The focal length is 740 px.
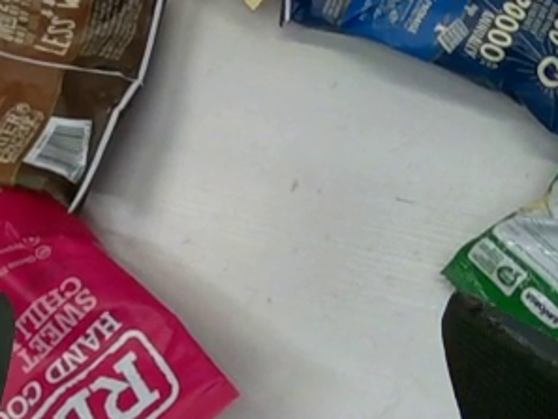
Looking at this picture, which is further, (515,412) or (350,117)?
(350,117)

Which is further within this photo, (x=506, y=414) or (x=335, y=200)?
(x=335, y=200)

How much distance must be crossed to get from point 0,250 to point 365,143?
213mm

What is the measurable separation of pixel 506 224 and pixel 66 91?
0.262 metres

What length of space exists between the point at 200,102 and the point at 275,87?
0.048 metres

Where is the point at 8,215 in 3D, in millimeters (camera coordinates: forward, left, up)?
(404, 151, -3)

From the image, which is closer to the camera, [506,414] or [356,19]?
[506,414]

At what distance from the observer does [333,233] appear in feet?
1.383

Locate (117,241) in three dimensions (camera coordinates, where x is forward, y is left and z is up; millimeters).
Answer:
(449, 100, -20)

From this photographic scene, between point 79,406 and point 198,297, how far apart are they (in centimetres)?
9.5

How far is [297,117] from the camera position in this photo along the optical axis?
1.450ft

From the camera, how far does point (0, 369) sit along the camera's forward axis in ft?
0.458

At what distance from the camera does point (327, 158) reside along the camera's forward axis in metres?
0.432

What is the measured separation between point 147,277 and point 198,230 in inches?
1.63

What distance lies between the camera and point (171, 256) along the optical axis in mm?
439

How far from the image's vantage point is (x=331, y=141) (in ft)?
1.423

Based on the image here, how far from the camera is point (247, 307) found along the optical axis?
1.388ft

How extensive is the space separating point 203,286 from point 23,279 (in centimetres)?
10.2

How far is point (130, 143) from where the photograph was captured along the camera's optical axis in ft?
1.517

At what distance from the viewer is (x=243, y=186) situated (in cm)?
44.0

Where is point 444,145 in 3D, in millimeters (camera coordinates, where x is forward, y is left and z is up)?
(419, -91, 36)
